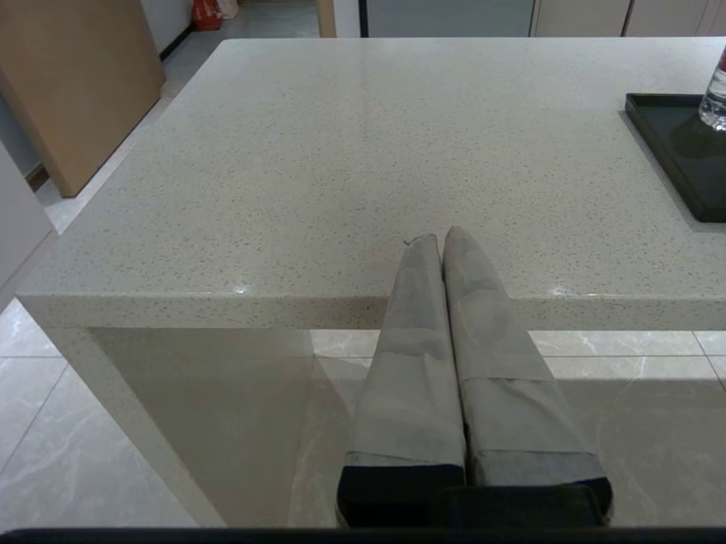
The z-distance from the camera to the spot at pixel (242, 23) is 445.5 cm.
In this photo, of the tray at (674, 143) and the spot at pixel (507, 89), the more distant one is the spot at pixel (507, 89).
The spot at pixel (715, 468) has a depth from the camera of 109.4 cm.
The distance separating the tray at (674, 143) and the spot at pixel (257, 31) is roughly 443.0 cm.
From the lens, the spot at pixel (611, 209) is about 44.4 cm away.
Measured from the camera, the spot at pixel (257, 31) is 430.8 cm away.
